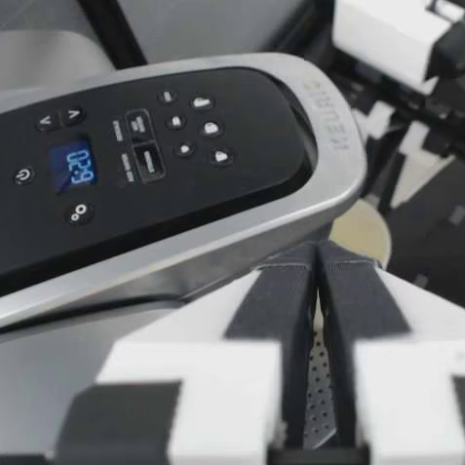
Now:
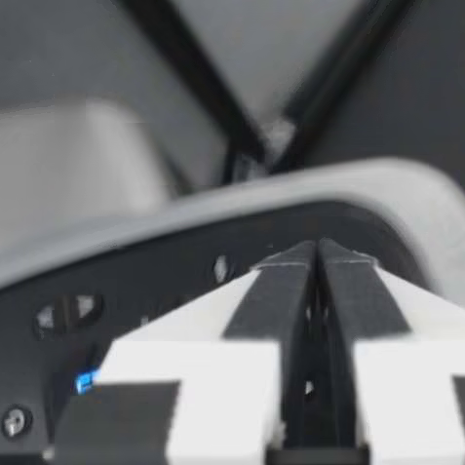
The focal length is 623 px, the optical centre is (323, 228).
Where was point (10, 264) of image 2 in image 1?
[13, 101]
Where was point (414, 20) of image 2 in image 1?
[313, 47]
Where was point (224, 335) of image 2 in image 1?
on the gripper
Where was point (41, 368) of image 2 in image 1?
[39, 153]
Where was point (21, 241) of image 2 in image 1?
[19, 93]
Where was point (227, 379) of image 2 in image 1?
on the gripper
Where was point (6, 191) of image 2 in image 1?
[5, 67]
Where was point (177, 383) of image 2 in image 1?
on the gripper
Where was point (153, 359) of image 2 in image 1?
on the gripper
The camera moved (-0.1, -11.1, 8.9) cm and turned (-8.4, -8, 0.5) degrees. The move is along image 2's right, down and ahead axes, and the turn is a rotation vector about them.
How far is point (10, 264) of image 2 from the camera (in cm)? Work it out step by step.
Same point in image 1: (13, 101)
Lens distortion: small
Corrected for the turn = (13, 101) rotated by (8.4, 8, -0.5) degrees = (104, 15)
Parallax in y = 15 - 264 = -249 px
Pixels from centre = 15 - 228 = -213 px
Depth = (focal length * move down - pixels from centre * move ahead) / parallax = (623 * (-11.1) - (-213) * 8.9) / (-249) = (-6915.3 - (-1895.7)) / (-249) = -5019.6 / (-249) = 20.2 cm
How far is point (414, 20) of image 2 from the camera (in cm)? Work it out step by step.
Same point in image 1: (313, 47)
Lens distortion: small
Corrected for the turn = (313, 47) rotated by (8.4, 8, -0.5) degrees = (400, -60)
Parallax in y = -60 - 20 = -80 px
Pixels from centre = -60 - 228 = -288 px
Depth = (focal length * move down - pixels from centre * move ahead) / parallax = (623 * (-11.1) - (-288) * 8.9) / (-80) = (-6915.3 - (-2563.2)) / (-80) = -4352.1 / (-80) = 54.4 cm
